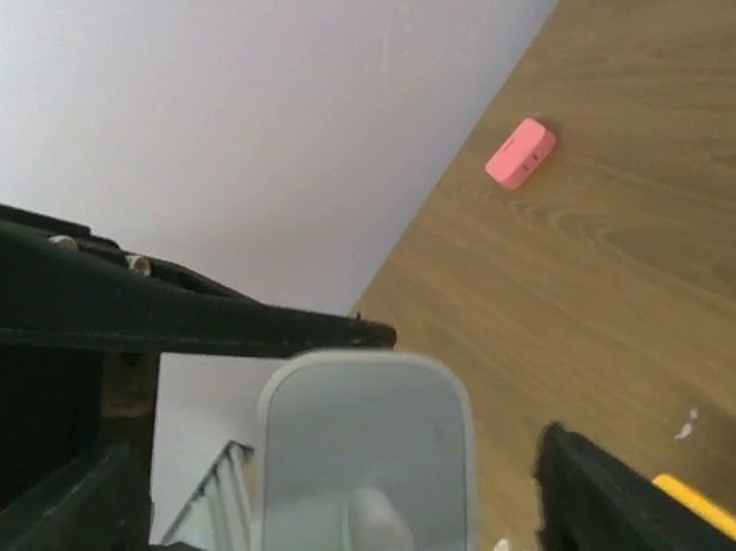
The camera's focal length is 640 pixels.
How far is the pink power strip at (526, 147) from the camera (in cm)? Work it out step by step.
Physical span ~ 6.4 cm
Edge pixels: (497, 182), (544, 128)
Span in pixels = sqrt((544 - 497)**2 + (182 - 128)**2) = 72 px
Distance = focal length * physical span / span in pixels = 640 * 6.4 / 72 = 56.9 cm
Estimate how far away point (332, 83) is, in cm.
73.1
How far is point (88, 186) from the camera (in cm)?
68.5
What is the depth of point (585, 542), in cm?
8.3
